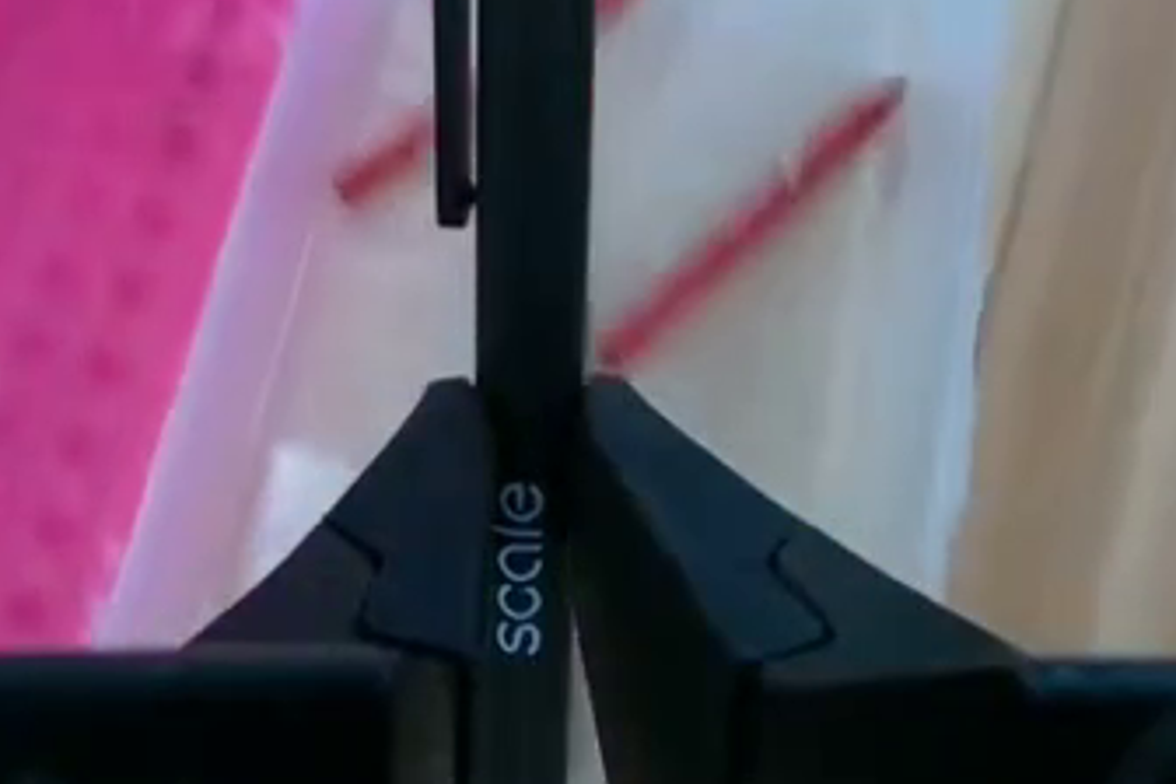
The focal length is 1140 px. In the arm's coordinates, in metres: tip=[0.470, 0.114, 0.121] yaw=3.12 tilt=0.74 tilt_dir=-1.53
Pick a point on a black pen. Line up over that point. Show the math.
Black pen: at (530, 127)
Spot straight below the gripper: (539, 440)
Error right in the image ≈ 0.000 m
Error up in the image ≈ 0.021 m
Image right, in the arm's axes = (cos(yaw), sin(yaw)) = (cos(3.12), sin(3.12)) = (-1.000, 0.022)
Image up, in the arm's axes = (-sin(yaw), cos(yaw)) = (-0.022, -1.000)
Move = error right × image right + error up × image up = 0.000 × (-1.000, 0.022) + 0.021 × (-0.022, -1.000) = (0.000, -0.021) m
Goal = tip + move = (0.470, 0.114) + (0.000, -0.021) = (0.470, 0.093) m
Length of the move = √(0.000² + (-0.021)²) = 0.021 m
Lined up before the move (within 0.02 m)? 0.021 ≥ 0.02, so no
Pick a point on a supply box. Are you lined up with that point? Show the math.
Supply box: at (778, 92)
Spot straight below the gripper: (539, 440)
Error right in the image ≈ 0.057 m
Error up in the image ≈ 0.100 m
Image right, in the arm's axes = (cos(yaw), sin(yaw)) = (cos(3.12), sin(3.12)) = (-1.000, 0.022)
Image up, in the arm's axes = (-sin(yaw), cos(yaw)) = (-0.022, -1.000)
Move = error right × image right + error up × image up = 0.057 × (-1.000, 0.022) + 0.100 × (-0.022, -1.000) = (-0.059, -0.099) m
Goal = tip + move = (0.470, 0.114) + (-0.059, -0.099) = (0.411, 0.015) m
Length of the move = √((-0.059)² + (-0.099)²) = 0.115 m
Lined up (within 0.02 m)? 0.115 ≥ 0.02, so no
